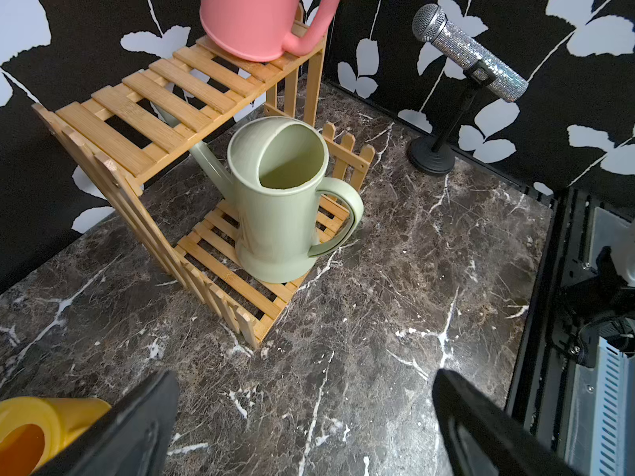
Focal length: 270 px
Q: Which one's further back, the green can located at column 280, row 198 or the surface at column 216, row 210?
A: The surface at column 216, row 210.
Q: From the camera, how far is the yellow can located at column 10, row 437?
A: 23.5 centimetres.
Q: Can you estimate how far the yellow can located at column 10, row 437 is from the surface at column 457, row 148?
A: 94.6 centimetres.
Q: Between the surface at column 143, row 160 and the surface at column 569, row 380, which is nearer the lens?
A: The surface at column 143, row 160.
Q: How far is the surface at column 418, row 192 from me, looking through this camera?
A: 60.1 centimetres.
Q: camera to the surface at column 587, row 53 distance pls
A: 52.6 centimetres.
Q: What is the direct line distance between the green can located at column 280, row 198 and the surface at column 418, row 192?
A: 42.2 centimetres.
Q: Q: distance between the surface at column 586, row 162 and the surface at column 143, row 160?
A: 86.4 centimetres.
